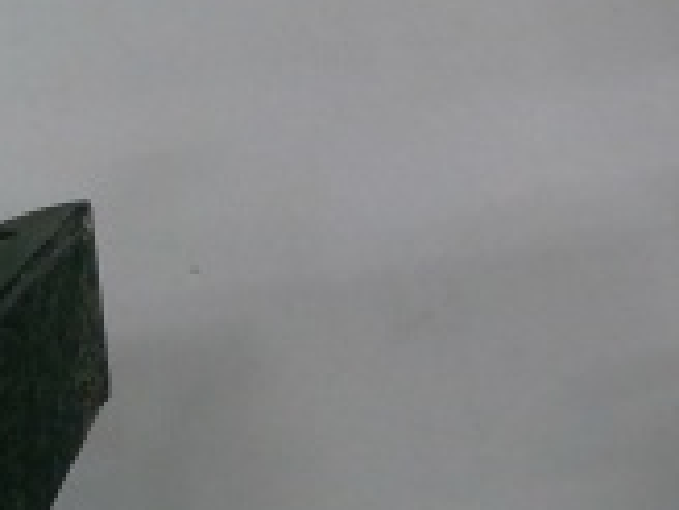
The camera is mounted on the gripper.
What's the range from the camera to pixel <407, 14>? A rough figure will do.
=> 6 inches
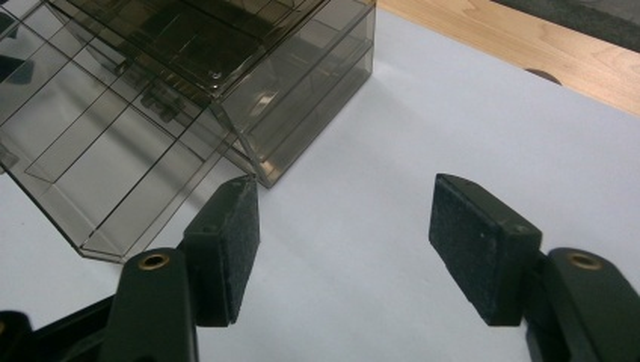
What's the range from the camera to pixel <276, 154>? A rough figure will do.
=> 9 inches
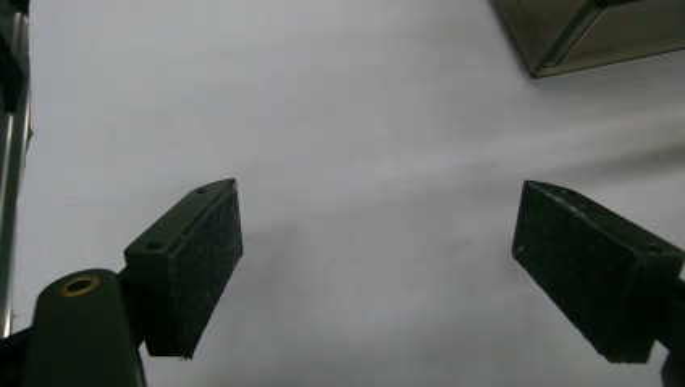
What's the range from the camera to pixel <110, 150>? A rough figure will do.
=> 5 inches
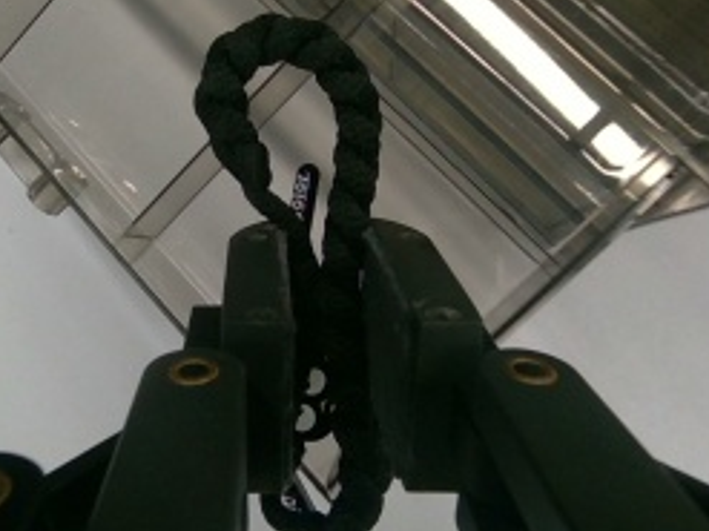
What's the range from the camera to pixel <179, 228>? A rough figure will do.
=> 9 inches
